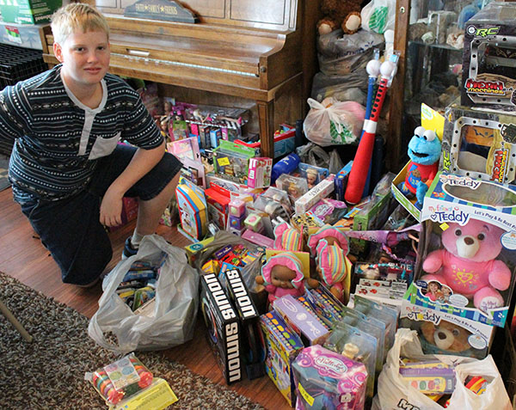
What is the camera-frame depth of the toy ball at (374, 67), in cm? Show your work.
Edge pixels: (373, 59), (373, 77)
Physical span across the line of sight: about 7.5 cm
Span in pixels = 77 - 59 = 18 px
Focal length: about 520 px
Distance from the camera = focal length * physical span / span in pixels = 520 * 7.5 / 18 = 216.7 cm
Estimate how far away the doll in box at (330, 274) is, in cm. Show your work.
Edge pixels: (323, 239), (343, 302)
Physical span across the line of sight: about 23.1 cm
Span in pixels = sqrt((343 - 323)^2 + (302 - 239)^2) = 66 px
Distance from the camera = focal length * physical span / span in pixels = 520 * 23.1 / 66 = 182.0 cm
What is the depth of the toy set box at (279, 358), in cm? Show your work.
Edge pixels: (278, 314), (289, 404)
Physical span across the line of sight: about 27.8 cm
Span in pixels = sqrt((289 - 278)^2 + (404 - 314)^2) = 91 px
Distance from the camera = focal length * physical span / span in pixels = 520 * 27.8 / 91 = 158.9 cm
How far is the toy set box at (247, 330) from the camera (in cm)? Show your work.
Edge pixels: (235, 268), (258, 377)
Physical span across the line of sight: about 36.3 cm
Span in pixels = sqrt((258 - 235)^2 + (377 - 268)^2) = 111 px
Distance from the camera = focal length * physical span / span in pixels = 520 * 36.3 / 111 = 170.1 cm
